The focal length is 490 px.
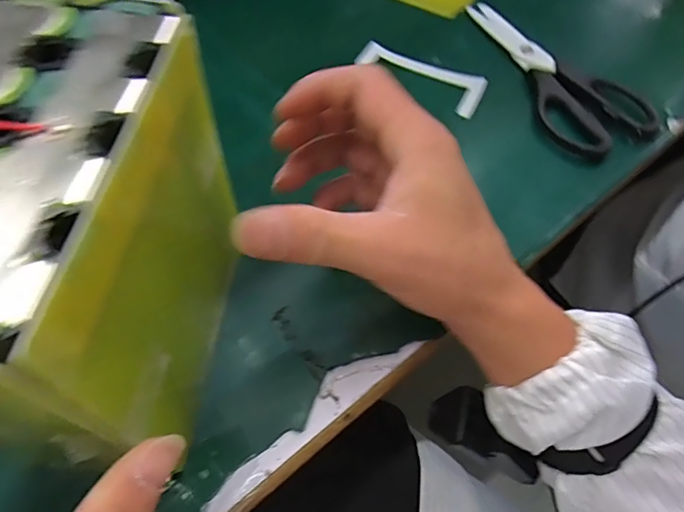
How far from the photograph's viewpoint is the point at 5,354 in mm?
109

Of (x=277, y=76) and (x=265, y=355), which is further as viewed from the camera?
(x=277, y=76)

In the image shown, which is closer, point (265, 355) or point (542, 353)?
point (542, 353)

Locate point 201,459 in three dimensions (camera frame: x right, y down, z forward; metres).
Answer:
(-0.066, 0.095, 0.230)

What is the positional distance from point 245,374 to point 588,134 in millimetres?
285

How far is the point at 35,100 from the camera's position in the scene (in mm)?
151

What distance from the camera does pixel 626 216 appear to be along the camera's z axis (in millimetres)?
558

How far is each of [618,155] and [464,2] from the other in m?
0.199

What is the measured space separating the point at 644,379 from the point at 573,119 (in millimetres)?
208

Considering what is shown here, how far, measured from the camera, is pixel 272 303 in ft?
0.909

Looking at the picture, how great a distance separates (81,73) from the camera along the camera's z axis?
15.8 cm

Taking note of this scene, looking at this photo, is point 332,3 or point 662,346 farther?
point 662,346

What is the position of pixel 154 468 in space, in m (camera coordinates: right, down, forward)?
(-0.060, 0.069, 0.158)

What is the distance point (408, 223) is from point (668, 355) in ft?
1.843

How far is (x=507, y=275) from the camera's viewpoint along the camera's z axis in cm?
20.6

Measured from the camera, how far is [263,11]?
436 millimetres

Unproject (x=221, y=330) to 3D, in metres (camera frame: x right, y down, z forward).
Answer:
(-0.065, 0.041, 0.267)

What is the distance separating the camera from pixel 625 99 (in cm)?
36.4

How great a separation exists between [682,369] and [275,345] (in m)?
0.558

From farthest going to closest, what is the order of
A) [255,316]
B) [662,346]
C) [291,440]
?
1. [662,346]
2. [255,316]
3. [291,440]

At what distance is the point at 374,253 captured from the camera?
0.187 m

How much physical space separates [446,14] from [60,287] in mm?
417

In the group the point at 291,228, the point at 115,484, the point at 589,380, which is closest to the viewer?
the point at 115,484
